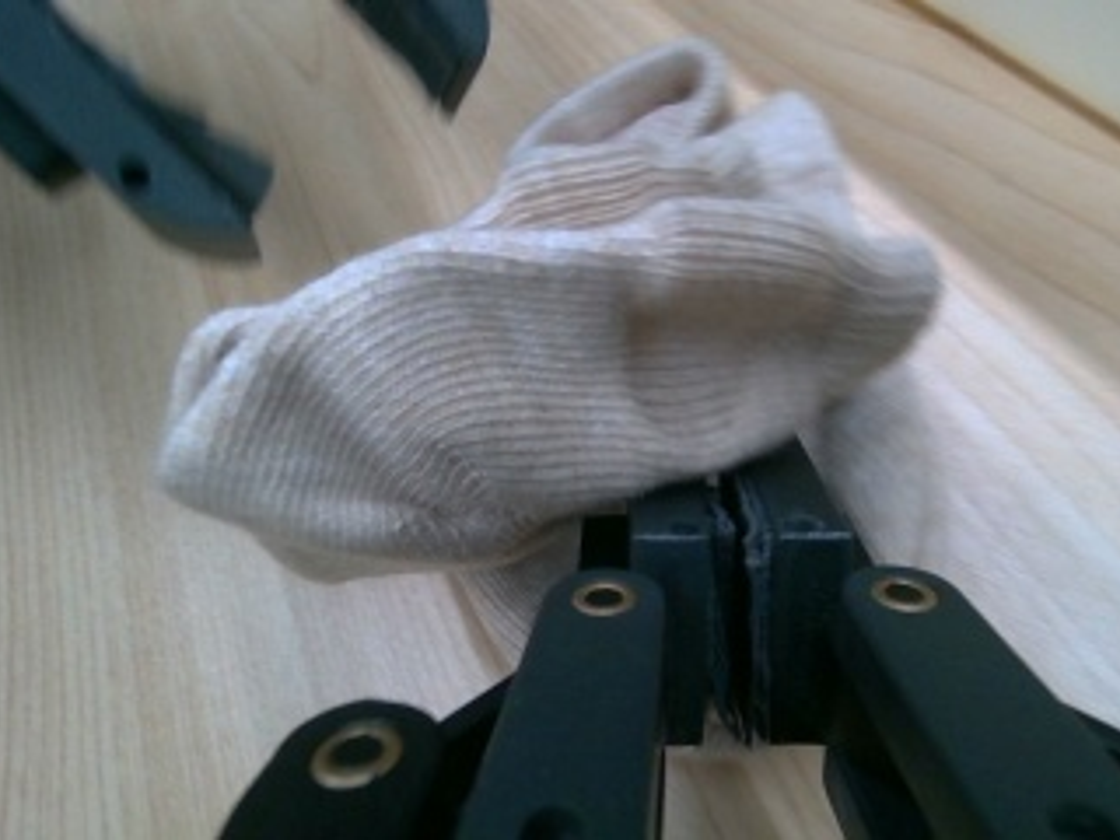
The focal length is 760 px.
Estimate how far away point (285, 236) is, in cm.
17.2
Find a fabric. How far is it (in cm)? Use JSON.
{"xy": [551, 358], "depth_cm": 7.3}
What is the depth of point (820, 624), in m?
0.069
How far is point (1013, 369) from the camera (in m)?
0.127
